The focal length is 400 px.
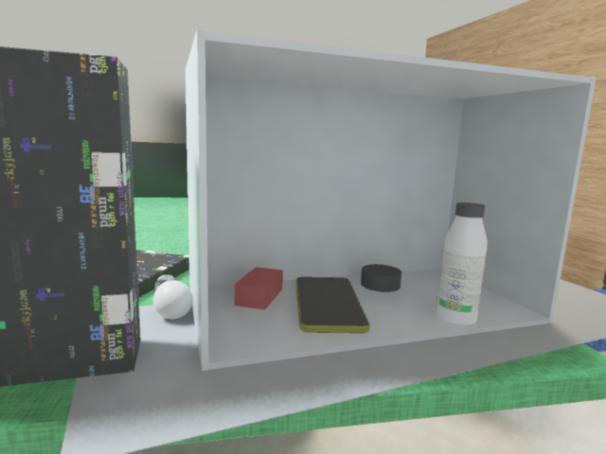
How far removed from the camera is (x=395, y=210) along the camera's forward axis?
615 millimetres

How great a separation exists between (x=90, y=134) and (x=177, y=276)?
0.328 meters

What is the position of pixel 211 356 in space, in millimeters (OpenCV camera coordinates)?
(-84, 119, 373)

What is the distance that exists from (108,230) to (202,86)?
0.136m

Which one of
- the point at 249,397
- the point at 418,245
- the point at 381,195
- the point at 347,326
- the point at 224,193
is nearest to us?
the point at 249,397

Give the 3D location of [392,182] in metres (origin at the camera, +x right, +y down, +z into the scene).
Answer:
(0.133, -0.067, 0.603)

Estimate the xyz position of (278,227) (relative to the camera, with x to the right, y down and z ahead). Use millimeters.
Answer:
(-34, 1, 562)

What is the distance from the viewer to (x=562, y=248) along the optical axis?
46.6cm

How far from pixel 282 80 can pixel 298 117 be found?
56 mm

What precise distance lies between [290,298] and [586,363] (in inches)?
12.63

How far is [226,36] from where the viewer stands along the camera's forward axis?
0.308 meters

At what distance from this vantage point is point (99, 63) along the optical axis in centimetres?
29.7

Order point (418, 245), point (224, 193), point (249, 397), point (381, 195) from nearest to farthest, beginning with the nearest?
point (249, 397)
point (224, 193)
point (381, 195)
point (418, 245)

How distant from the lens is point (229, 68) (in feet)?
1.396

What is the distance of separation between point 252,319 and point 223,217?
15.1cm

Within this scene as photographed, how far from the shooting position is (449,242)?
45.5cm

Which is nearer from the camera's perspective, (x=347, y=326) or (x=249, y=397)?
(x=249, y=397)

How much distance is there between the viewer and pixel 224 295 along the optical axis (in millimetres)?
517

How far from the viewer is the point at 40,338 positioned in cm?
32.6

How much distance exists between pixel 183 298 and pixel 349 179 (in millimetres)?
282

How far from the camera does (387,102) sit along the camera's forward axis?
574 mm

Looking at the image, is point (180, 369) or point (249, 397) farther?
point (180, 369)

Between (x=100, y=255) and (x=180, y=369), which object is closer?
(x=100, y=255)
